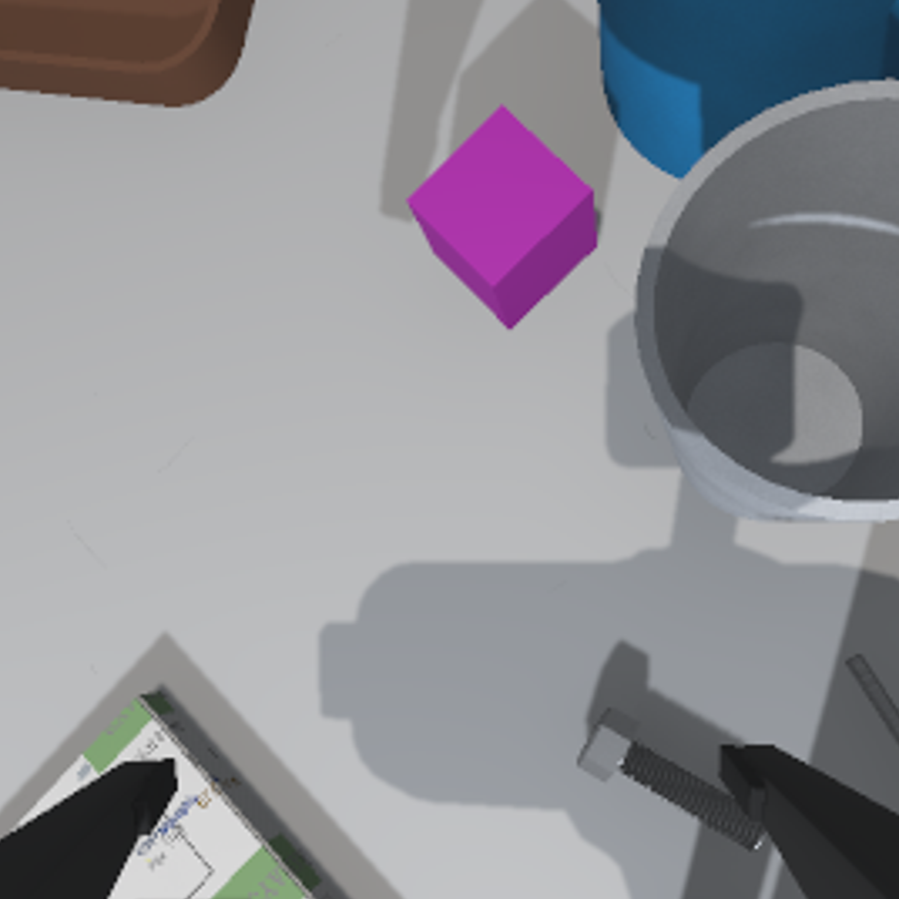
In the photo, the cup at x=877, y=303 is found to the right of the gripper.
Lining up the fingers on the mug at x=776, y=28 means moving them 6.4cm to the right and 13.4cm up.
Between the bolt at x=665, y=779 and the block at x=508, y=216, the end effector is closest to the bolt.
